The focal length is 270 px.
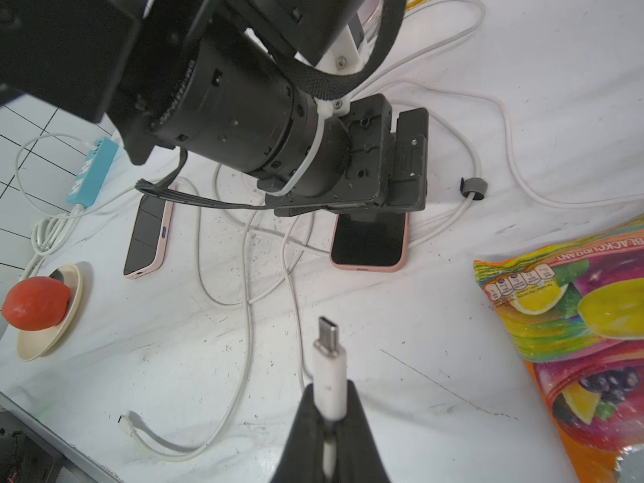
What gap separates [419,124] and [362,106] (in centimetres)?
3.8

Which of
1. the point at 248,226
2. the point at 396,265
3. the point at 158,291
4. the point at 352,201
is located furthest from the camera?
the point at 158,291

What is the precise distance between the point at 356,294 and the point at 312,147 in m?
0.15

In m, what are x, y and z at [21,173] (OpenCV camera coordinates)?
(-0.647, -0.138, 0.601)

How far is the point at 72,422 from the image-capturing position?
350 millimetres

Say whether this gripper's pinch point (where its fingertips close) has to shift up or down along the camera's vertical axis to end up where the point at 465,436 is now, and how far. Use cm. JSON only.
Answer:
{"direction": "down", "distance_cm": 7.3}

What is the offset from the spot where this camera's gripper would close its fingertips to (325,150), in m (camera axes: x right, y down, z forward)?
(-0.006, -0.099, 0.058)

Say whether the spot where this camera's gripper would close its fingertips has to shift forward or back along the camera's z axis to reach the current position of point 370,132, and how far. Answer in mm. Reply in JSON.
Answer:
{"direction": "forward", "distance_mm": 69}

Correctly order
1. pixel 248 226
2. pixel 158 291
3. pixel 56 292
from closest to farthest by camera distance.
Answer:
pixel 248 226
pixel 158 291
pixel 56 292

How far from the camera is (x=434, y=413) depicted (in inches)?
7.64

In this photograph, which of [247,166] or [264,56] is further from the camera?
[247,166]

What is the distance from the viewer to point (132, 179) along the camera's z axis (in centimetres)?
53.6

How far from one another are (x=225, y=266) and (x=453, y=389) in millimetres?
270

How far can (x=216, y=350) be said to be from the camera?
298 millimetres

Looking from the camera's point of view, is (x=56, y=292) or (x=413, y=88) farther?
(x=56, y=292)

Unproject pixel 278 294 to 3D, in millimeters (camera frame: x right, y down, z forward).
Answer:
(-46, 52, 291)

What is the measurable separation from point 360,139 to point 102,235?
0.54m

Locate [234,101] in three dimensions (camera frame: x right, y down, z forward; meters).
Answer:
(-0.035, -0.052, 0.110)

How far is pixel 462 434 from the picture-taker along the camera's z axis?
0.18 m

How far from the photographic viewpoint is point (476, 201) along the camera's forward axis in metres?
0.24

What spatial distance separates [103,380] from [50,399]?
106 millimetres

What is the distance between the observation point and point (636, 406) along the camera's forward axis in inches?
5.15

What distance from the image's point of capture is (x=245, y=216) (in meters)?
0.36

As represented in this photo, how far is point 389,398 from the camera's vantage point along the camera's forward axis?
0.21 meters

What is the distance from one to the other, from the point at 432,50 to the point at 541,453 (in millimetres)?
380

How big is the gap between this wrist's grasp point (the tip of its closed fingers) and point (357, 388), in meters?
0.14

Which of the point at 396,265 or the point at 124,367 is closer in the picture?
the point at 396,265
